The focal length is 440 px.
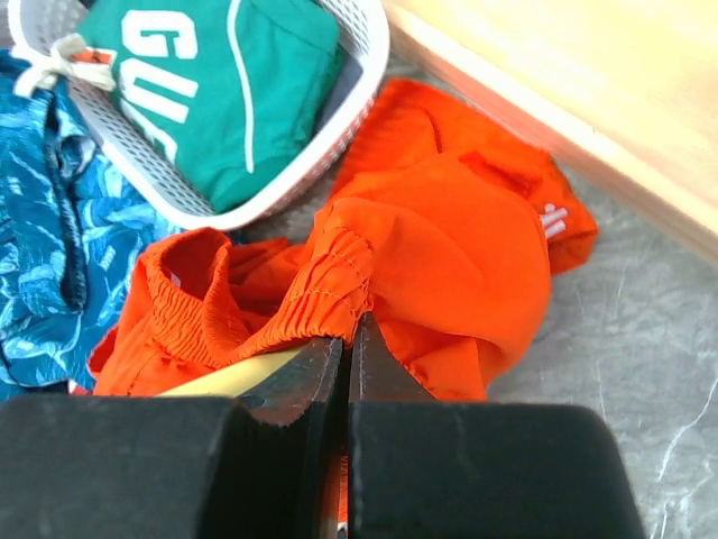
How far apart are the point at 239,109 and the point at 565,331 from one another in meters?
0.335

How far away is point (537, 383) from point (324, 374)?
0.319 meters

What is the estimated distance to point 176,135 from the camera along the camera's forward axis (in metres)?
0.398

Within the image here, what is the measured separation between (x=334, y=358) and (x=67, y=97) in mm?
396

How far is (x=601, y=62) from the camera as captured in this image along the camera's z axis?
14.48 inches

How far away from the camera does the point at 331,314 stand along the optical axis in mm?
128

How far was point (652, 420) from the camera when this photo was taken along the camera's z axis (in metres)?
0.341

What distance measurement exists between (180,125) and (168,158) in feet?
0.119

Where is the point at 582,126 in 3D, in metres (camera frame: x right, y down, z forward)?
(0.158, -0.104, 0.322)

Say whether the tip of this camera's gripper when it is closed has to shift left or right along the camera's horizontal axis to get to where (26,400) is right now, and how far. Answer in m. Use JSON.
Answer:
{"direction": "left", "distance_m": 0.022}

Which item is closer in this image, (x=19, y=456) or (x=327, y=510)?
(x=19, y=456)

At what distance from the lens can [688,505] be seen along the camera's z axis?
331 mm

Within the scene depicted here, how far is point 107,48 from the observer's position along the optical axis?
15.99 inches

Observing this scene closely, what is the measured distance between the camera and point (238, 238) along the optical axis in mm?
406

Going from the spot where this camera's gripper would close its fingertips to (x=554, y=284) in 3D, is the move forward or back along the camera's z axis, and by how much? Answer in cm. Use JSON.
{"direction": "forward", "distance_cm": 21.6}

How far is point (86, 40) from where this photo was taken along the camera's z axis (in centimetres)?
41.4

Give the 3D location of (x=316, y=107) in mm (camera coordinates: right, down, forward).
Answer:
(-45, -140, 386)

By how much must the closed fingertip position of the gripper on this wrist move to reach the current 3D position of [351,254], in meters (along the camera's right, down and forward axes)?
(0.000, -0.023, 0.009)

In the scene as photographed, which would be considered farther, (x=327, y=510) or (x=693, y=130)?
(x=693, y=130)

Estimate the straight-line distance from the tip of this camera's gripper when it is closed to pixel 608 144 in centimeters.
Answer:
26.8

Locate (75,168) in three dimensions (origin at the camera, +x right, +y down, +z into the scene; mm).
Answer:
(-251, -84, 375)

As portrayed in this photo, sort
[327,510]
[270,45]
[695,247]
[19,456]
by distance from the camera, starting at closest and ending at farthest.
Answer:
[19,456] < [327,510] < [695,247] < [270,45]

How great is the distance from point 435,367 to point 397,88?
268mm

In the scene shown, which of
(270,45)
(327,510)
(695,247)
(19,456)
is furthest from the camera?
(270,45)

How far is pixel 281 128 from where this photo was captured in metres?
0.377

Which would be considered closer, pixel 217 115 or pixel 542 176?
pixel 542 176

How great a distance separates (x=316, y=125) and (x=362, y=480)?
39.5cm
